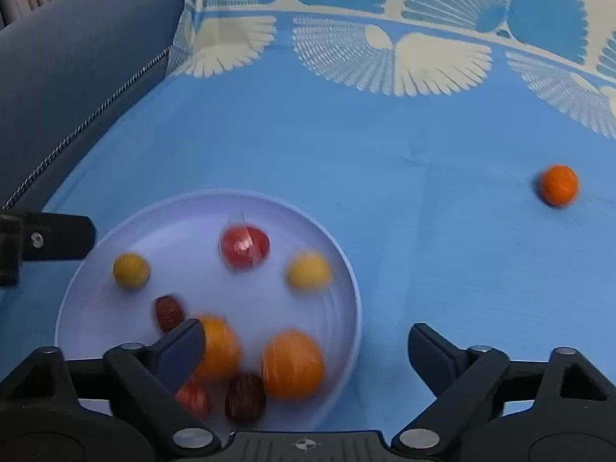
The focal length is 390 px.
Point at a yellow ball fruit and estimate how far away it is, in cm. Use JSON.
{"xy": [309, 271], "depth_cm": 24.2}
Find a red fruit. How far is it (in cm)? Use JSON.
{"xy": [245, 247], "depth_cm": 25.2}
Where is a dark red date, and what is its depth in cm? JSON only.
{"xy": [168, 312], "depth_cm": 21.9}
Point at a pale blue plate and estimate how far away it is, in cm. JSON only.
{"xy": [105, 314], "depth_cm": 24.0}
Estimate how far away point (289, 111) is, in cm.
39.2
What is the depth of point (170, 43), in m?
0.468
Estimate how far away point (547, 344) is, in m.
0.211
